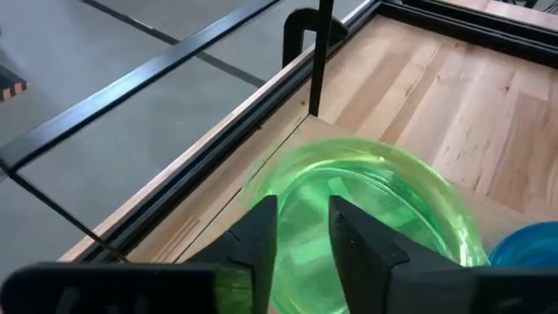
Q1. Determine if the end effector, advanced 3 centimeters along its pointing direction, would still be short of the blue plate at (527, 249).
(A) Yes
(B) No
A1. A

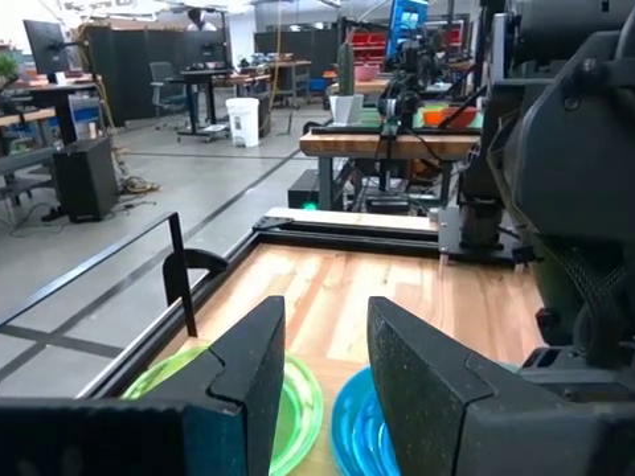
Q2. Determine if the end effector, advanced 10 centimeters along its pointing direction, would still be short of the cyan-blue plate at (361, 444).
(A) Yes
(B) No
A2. A

